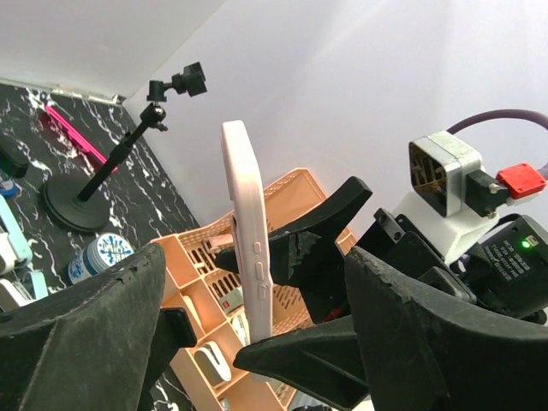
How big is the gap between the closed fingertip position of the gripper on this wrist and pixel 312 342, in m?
0.078

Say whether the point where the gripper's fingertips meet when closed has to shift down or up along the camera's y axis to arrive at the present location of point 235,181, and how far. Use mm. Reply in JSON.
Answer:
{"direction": "up", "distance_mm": 29}

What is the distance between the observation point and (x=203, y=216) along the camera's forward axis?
864 millimetres

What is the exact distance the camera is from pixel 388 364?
0.100 meters

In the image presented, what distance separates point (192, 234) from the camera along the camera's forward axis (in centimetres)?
66.5

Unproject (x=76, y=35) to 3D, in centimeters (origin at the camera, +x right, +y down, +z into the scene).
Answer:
(-36.0, -31.0, 65.9)

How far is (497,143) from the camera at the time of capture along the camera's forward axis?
2.172 feet

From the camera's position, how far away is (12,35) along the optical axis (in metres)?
0.578

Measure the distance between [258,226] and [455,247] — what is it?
135 mm

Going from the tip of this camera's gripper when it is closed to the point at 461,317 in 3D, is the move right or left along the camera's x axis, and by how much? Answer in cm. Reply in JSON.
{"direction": "right", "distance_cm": 4.7}

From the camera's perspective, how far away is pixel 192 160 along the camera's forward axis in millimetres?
883

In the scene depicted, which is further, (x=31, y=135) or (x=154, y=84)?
(x=31, y=135)

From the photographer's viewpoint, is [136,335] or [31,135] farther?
[31,135]

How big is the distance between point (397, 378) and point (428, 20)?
74.6 cm

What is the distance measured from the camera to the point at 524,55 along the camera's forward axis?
0.637 m

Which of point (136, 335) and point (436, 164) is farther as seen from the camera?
point (436, 164)

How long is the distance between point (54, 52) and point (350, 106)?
567 mm

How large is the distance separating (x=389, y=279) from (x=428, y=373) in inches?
1.24

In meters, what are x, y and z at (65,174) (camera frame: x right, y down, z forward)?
(-0.336, -0.050, 0.581)

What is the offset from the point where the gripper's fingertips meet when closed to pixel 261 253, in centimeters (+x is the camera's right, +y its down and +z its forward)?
(0.3, 0.3, 2.0)

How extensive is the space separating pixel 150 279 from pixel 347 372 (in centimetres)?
13.6

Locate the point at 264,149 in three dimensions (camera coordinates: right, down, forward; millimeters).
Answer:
(-22, -123, 816)

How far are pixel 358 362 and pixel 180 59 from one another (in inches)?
33.06

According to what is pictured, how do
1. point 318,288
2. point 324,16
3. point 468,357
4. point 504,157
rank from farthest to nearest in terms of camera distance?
point 324,16, point 504,157, point 318,288, point 468,357

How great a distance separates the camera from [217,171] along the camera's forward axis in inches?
33.91

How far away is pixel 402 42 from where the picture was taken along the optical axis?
70.1cm

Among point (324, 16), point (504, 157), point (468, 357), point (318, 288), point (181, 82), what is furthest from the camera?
point (324, 16)
